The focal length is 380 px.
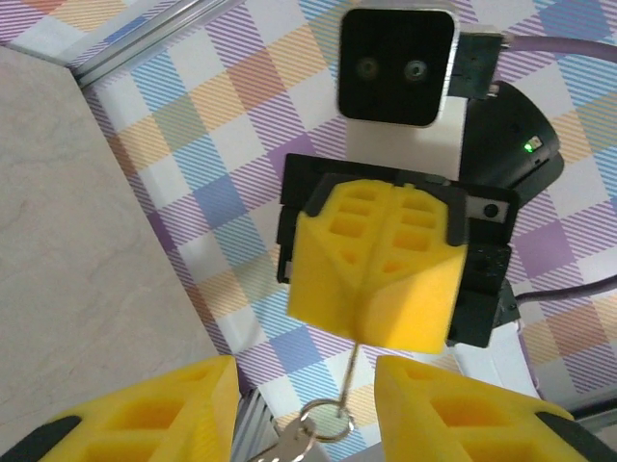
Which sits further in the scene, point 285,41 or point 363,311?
point 285,41

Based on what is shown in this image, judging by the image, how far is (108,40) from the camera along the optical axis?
27.18 inches

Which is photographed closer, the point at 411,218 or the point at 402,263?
the point at 402,263

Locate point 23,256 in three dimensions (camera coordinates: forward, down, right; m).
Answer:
(0.441, 0.029, -0.329)

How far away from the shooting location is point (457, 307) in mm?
159

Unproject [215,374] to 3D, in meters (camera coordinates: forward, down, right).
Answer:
(0.078, 0.030, -0.018)

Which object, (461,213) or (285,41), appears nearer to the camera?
(461,213)

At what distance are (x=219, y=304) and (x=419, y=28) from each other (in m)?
0.745

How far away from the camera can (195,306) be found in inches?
32.12

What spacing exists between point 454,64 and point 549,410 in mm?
123

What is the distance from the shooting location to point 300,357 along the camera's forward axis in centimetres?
80.8

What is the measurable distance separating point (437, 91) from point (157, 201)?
2.409ft

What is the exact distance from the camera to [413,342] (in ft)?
0.319

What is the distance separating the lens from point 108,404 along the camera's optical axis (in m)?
0.067

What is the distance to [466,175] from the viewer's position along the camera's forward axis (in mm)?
216

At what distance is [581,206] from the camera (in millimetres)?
682

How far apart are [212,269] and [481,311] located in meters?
0.695

